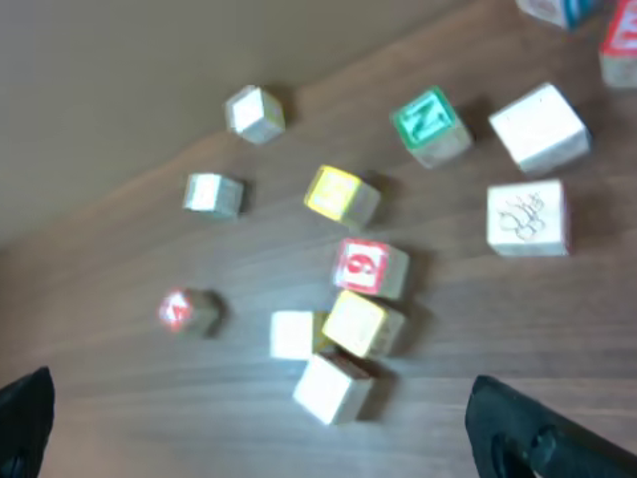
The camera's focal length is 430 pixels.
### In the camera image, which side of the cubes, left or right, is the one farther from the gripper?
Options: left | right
right

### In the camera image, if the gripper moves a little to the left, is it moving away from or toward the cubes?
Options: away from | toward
away from

